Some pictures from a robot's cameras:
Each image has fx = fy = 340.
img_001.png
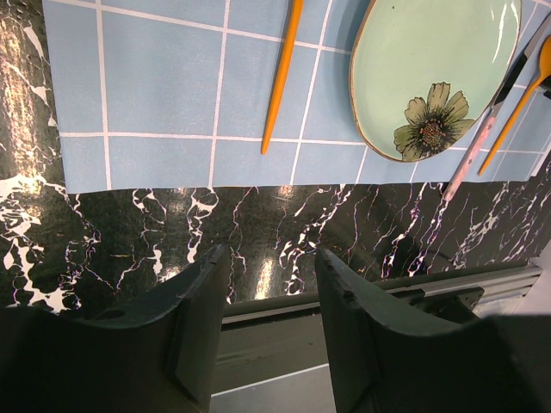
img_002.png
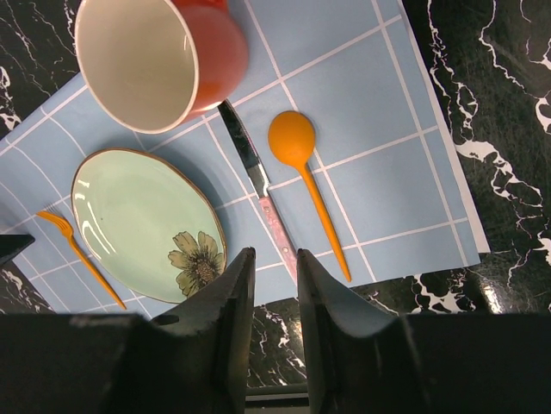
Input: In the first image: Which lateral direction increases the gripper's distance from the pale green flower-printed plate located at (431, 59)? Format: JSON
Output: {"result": "left"}
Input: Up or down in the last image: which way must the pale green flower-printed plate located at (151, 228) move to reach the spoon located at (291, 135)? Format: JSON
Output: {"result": "up"}
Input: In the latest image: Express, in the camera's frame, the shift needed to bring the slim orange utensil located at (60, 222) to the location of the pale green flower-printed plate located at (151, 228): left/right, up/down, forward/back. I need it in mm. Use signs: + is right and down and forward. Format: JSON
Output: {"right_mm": 144, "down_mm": 6, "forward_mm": -56}
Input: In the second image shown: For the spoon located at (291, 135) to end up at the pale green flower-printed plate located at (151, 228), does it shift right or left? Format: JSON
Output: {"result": "left"}
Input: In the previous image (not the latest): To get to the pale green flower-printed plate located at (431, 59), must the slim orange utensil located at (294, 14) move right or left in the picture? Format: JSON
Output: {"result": "right"}
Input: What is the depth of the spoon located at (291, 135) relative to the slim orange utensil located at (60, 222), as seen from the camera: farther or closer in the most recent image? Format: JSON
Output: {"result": "closer"}
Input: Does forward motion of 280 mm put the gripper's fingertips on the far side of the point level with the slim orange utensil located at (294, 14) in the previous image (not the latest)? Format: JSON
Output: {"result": true}
